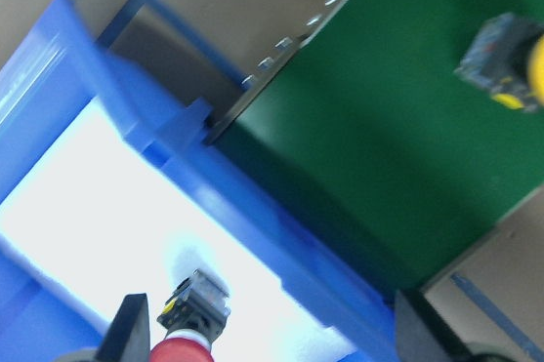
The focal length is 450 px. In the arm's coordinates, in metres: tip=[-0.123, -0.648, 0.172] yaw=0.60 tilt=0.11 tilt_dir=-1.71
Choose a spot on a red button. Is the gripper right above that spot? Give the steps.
Red button: pixel (178, 357)
Going straight down, the gripper lands at: (269, 255)
Offset right in the image ≈ -0.051 m
Offset up in the image ≈ -0.074 m
Image right, in the arm's axes = (cos(yaw), sin(yaw)) = (cos(0.60), sin(0.60)) = (0.825, 0.565)
Image up, in the arm's axes = (-sin(yaw), cos(yaw)) = (-0.565, 0.825)
Move = offset right × image right + offset up × image up = -0.051 × (0.825, 0.565) + (-0.074) × (-0.565, 0.825) = (0.000, -0.090) m
Target = tip + move = (-0.123, -0.648) + (0.000, -0.090) = (-0.123, -0.738) m
Length of the move = √(0.000² + (-0.090)²) = 0.090 m
Lined up (within 0.02 m)? 0.090 ≥ 0.02, so no
